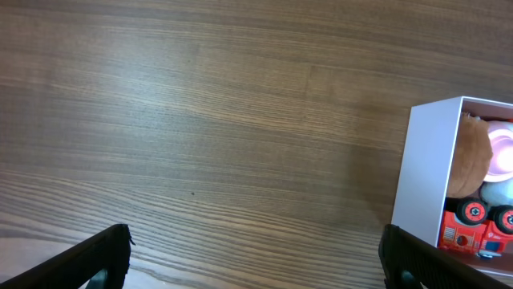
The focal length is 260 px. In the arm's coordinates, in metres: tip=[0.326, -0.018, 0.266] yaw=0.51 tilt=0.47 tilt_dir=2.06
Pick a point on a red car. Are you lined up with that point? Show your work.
Red car: at (476, 232)
Where the gripper would land: (253, 171)
Gap right in the picture: about 0.278 m
Gap up in the picture: about -0.068 m
Picture right, in the arm's axes = (cos(yaw), sin(yaw)) = (cos(0.51), sin(0.51)) = (0.873, 0.488)
Picture up, in the arm's axes = (-sin(yaw), cos(yaw)) = (-0.488, 0.873)
Move = gap right * picture right + gap up * picture up = 0.278 * (0.873, 0.488) + (-0.068) * (-0.488, 0.873) = (0.276, 0.076) m
Target = tip + move = (0.326, -0.018) + (0.276, 0.076) = (0.602, 0.058) m
Distance to move = sqrt(0.276^2 + 0.076^2) = 0.286 m
Lined up (within 0.02 m)? 0.286 >= 0.02, so no
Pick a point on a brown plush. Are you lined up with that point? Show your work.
Brown plush: at (473, 151)
Where the gripper would land: (253, 171)
Gap right in the picture: about 0.249 m
Gap up in the picture: about 0.031 m
Picture right, in the arm's axes = (cos(yaw), sin(yaw)) = (cos(0.51), sin(0.51)) = (0.873, 0.488)
Picture up, in the arm's axes = (-sin(yaw), cos(yaw)) = (-0.488, 0.873)
Move = gap right * picture right + gap up * picture up = 0.249 * (0.873, 0.488) + 0.031 * (-0.488, 0.873) = (0.202, 0.149) m
Target = tip + move = (0.326, -0.018) + (0.202, 0.149) = (0.528, 0.131) m
Distance to move = sqrt(0.202^2 + 0.149^2) = 0.251 m
Lined up (within 0.02 m)? 0.251 >= 0.02, so no
